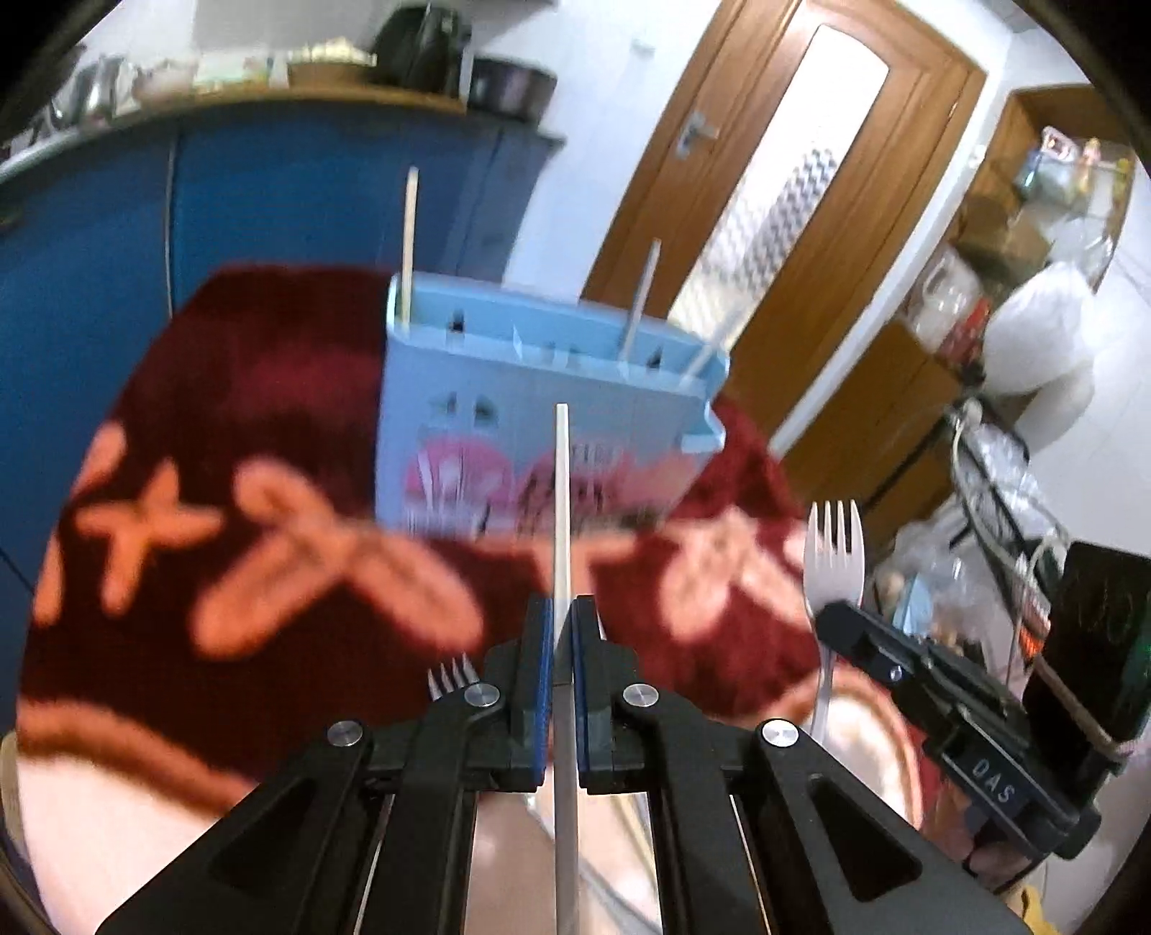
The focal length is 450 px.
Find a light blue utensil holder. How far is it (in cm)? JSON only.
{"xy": [481, 365], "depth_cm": 16.5}
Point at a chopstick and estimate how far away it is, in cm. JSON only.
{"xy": [409, 248], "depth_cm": 17.5}
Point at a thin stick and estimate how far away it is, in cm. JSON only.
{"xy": [629, 336], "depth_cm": 23.5}
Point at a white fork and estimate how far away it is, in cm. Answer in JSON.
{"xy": [461, 664], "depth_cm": 18.1}
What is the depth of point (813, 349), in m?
1.300
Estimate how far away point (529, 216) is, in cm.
132.4
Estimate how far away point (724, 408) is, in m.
0.430
